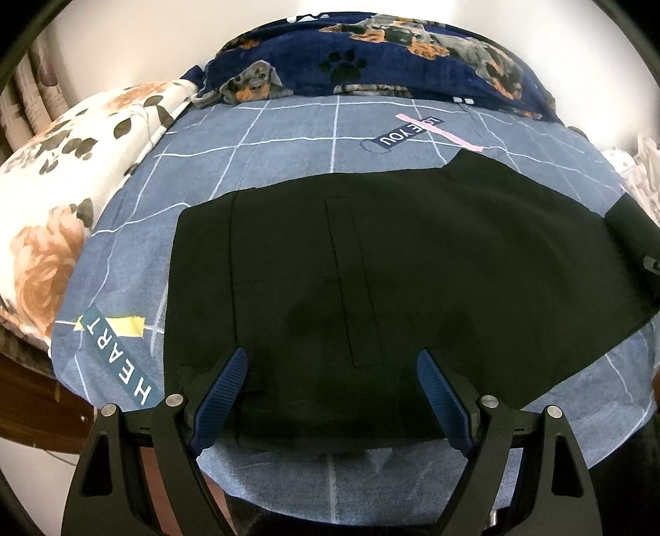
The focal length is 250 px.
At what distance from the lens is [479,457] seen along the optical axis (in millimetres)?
46

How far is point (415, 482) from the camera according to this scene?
0.093 metres

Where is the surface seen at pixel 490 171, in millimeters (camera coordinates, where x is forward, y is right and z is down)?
(208, 166, -111)

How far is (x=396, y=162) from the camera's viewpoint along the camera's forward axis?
0.248 metres

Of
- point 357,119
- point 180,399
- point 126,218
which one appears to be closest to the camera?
point 180,399

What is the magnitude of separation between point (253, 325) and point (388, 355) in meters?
0.075

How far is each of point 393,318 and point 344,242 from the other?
56 millimetres

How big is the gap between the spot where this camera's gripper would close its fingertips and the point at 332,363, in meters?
0.010

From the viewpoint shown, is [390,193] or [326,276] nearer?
[326,276]

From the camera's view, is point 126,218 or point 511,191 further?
point 126,218

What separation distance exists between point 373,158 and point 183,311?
0.768 feet

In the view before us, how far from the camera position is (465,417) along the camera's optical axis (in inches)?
2.48

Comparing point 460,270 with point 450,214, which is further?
point 450,214

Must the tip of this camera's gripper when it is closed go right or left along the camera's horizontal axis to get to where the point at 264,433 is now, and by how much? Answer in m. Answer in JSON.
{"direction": "left", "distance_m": 0.033}

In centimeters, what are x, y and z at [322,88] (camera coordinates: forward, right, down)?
(34.9, -1.5, -32.9)

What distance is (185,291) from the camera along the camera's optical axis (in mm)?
141

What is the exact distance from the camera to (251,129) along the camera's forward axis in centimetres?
30.7

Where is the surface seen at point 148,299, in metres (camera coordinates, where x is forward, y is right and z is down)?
(0.160, -0.143, 0.017)

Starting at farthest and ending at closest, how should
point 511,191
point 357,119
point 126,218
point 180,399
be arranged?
1. point 357,119
2. point 126,218
3. point 511,191
4. point 180,399

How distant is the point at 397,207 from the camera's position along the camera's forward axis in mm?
170

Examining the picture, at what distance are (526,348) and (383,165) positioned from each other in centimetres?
21.7

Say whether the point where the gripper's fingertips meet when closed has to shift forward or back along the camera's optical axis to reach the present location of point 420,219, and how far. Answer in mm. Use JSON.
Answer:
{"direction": "forward", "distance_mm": 35}

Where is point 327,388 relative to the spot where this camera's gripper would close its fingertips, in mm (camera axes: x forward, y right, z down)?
(-12, -2, 20)

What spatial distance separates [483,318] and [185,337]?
180mm

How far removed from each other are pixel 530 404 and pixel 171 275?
0.823ft

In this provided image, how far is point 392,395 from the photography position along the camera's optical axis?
11.6 cm

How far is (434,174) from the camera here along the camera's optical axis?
0.203m
